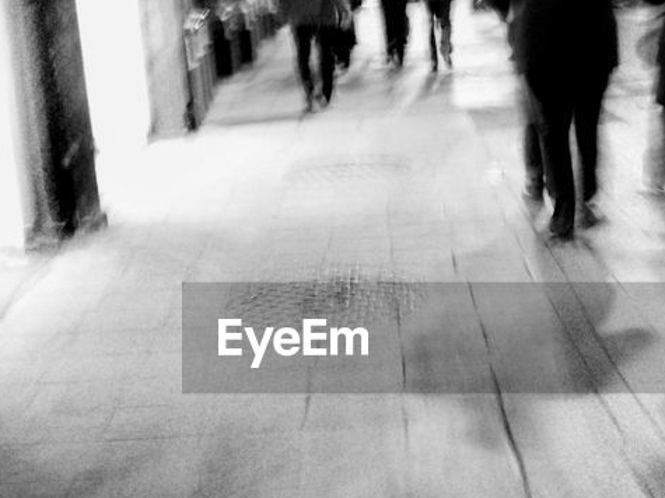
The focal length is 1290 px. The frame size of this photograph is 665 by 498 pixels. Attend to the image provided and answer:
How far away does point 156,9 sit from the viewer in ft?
39.3

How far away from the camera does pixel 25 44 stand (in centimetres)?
732

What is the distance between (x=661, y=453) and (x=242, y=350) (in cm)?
198

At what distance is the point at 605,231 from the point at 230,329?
249 cm

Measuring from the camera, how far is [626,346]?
5.17m

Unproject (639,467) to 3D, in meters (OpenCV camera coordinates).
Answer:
(0.97, 0.69, 3.97)

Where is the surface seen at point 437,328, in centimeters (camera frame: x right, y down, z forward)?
(46, 35, 562)

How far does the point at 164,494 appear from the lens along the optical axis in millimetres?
4020

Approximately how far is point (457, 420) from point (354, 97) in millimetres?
9812

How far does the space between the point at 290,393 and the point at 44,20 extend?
3.49 meters

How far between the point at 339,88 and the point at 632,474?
1124 cm

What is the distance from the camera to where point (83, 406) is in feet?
15.9

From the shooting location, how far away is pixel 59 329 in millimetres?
5906

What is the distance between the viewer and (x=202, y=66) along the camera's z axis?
1354 centimetres

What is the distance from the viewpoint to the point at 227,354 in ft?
17.7

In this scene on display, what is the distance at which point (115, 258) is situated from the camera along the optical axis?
721 cm

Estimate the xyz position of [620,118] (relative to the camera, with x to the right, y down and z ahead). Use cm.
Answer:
(262, -119, 1167)
